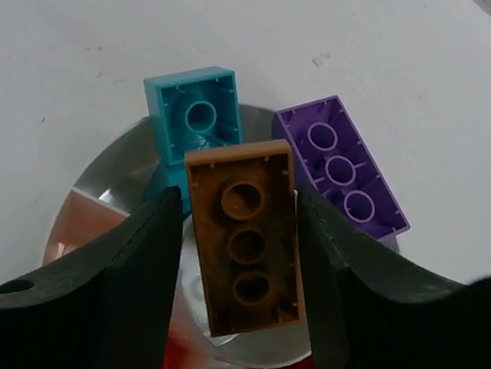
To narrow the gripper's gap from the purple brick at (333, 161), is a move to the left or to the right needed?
right
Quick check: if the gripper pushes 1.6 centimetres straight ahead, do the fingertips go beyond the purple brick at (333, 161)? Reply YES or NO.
NO
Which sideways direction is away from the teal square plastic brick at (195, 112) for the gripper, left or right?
right
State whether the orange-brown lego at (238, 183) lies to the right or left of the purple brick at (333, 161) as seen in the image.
left
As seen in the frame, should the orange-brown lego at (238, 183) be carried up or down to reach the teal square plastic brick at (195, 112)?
up
